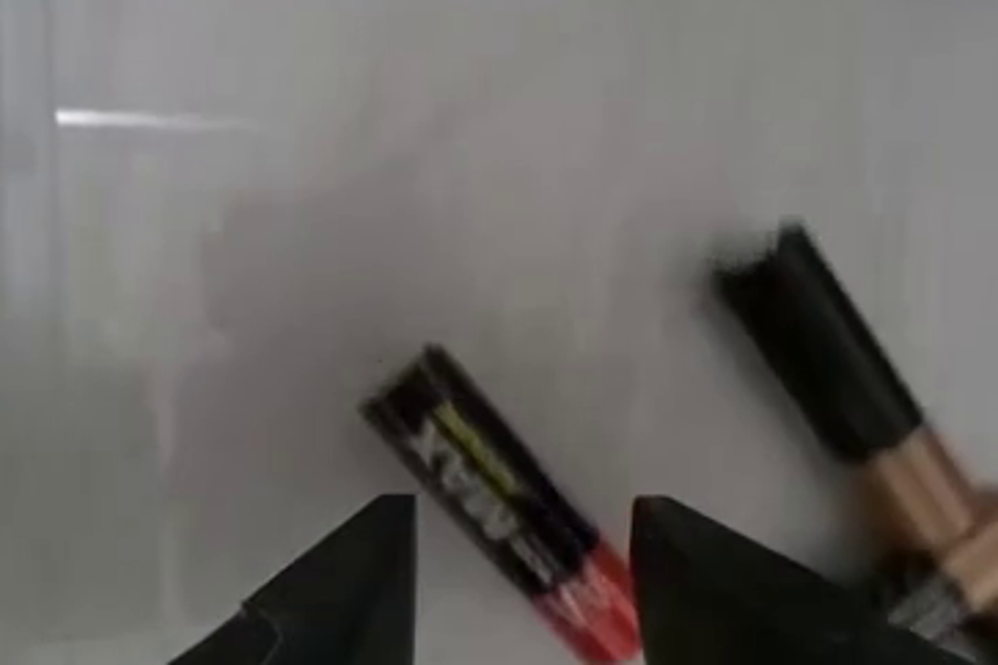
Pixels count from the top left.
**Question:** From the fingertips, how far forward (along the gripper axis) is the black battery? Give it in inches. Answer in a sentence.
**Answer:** Along where the gripper points, the separation between its tips and the black battery is 0.2in.

